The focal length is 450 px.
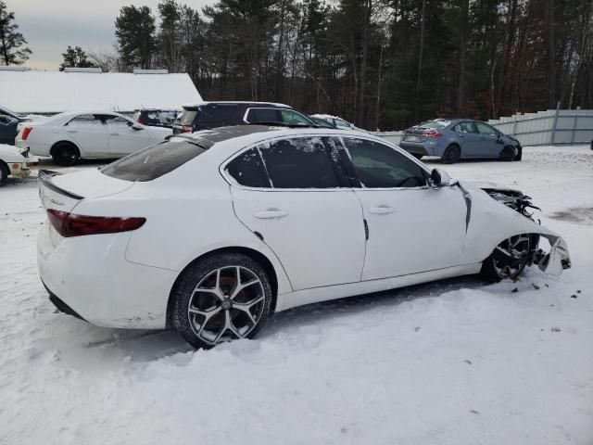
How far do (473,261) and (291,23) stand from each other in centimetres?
4452

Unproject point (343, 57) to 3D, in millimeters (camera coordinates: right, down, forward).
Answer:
(4276, -15029, 41375)

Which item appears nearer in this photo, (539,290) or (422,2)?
(539,290)

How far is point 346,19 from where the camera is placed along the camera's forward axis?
35.5 metres

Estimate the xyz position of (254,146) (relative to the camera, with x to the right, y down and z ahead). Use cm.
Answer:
(-31, -56, 337)

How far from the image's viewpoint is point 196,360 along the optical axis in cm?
296

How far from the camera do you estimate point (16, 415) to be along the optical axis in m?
2.46

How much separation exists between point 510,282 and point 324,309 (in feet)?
6.41

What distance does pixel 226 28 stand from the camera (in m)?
44.0

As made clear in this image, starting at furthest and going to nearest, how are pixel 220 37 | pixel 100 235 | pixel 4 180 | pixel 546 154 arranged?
pixel 220 37, pixel 546 154, pixel 4 180, pixel 100 235

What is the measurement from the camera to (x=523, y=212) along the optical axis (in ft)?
17.3

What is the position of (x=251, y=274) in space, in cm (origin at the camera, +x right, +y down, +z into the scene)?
(-31, 37, 316)

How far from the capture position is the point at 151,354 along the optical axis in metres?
3.15

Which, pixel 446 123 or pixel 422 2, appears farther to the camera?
pixel 422 2

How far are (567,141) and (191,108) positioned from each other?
1898 cm

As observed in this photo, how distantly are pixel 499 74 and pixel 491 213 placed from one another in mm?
35907

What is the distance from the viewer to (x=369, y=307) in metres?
3.93

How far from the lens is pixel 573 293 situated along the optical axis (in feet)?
14.0

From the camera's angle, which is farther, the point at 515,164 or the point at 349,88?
the point at 349,88

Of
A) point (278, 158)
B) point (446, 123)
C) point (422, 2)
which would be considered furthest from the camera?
point (422, 2)

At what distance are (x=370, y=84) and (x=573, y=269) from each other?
37683 mm

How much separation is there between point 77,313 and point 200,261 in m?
0.81

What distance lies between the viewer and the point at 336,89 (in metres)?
44.6
